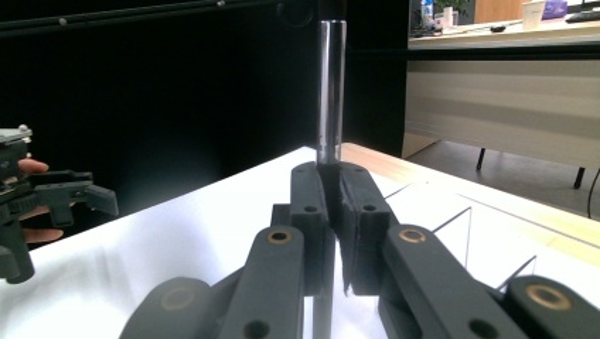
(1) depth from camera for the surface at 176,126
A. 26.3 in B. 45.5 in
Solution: B.
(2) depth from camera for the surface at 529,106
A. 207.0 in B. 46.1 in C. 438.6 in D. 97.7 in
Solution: B.
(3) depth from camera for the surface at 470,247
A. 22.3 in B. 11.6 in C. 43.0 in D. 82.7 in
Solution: B.
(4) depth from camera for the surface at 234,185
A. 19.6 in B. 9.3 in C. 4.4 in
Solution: A.
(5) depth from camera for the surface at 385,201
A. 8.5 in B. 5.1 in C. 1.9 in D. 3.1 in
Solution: D.
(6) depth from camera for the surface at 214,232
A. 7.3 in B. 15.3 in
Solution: B.
